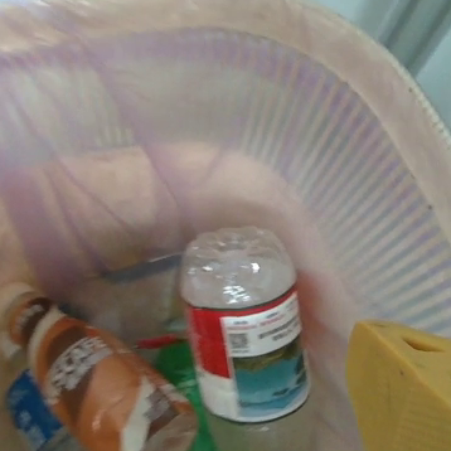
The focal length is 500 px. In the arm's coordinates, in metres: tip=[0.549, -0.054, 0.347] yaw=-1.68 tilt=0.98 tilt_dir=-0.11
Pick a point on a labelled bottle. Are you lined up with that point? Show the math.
Labelled bottle: at (121, 410)
Going straight down, the gripper lands at: (162, 415)
Error right in the picture ≈ -0.022 m
Error up in the picture ≈ 0.003 m
Picture right, in the arm's axes = (cos(yaw), sin(yaw)) = (cos(-1.68), sin(-1.68)) = (-0.109, -0.994)
Picture up, in the arm's axes = (-sin(yaw), cos(yaw)) = (0.994, -0.109)
Move = error right × picture right + error up × picture up = -0.022 × (-0.109, -0.994) + 0.003 × (0.994, -0.109) = (0.005, 0.022) m
Goal = tip + move = (0.549, -0.054) + (0.005, 0.022) = (0.554, -0.032) m
Length of the move = √(0.005² + 0.022²) = 0.023 m
Lined up (within 0.02 m)? 0.023 ≥ 0.02, so no
